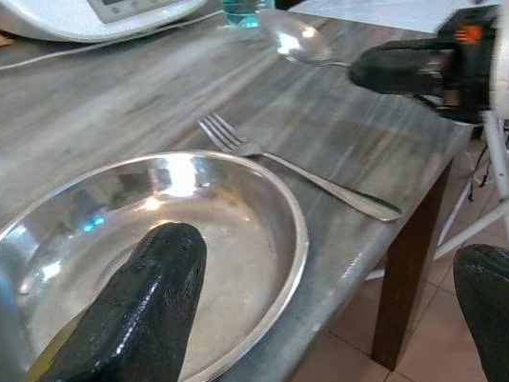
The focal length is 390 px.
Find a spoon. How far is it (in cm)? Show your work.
Position in the image: (295, 38)
Opposite edges: (291, 61), (311, 26)
Apparent size = √((311 − 291)² + (61 − 26)²) = 40 px
Actual size ≈ 3.0 cm
Depth = focal length × actual size / apparent size = 390 × 3.0 / 40 = 29.2 cm
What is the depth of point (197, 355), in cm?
17.2
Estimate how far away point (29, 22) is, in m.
0.413
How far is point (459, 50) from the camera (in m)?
0.209
